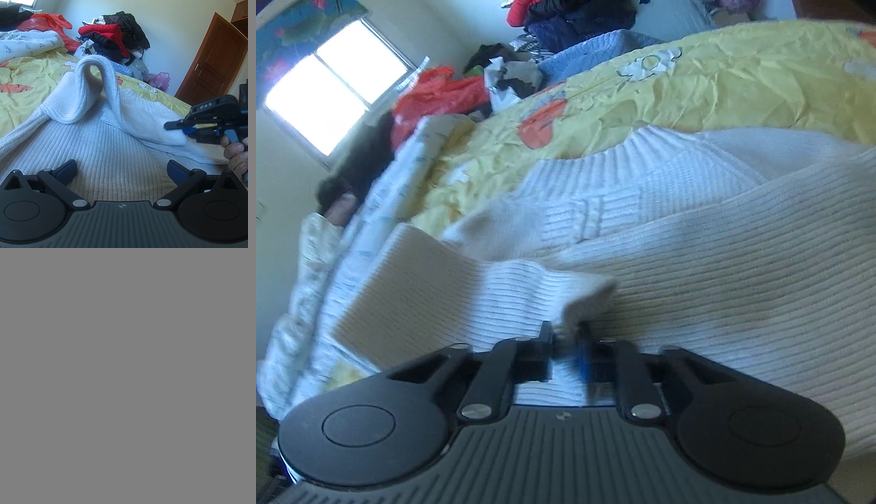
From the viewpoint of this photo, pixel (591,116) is 12 in away.
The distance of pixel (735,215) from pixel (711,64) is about 9 in.
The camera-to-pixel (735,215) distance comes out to 6 in.
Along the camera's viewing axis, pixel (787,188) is 5 in out.
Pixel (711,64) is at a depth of 10 in.
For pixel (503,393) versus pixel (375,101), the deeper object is pixel (375,101).
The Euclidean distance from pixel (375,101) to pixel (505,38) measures 46 in.
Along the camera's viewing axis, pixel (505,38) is 74 in out.
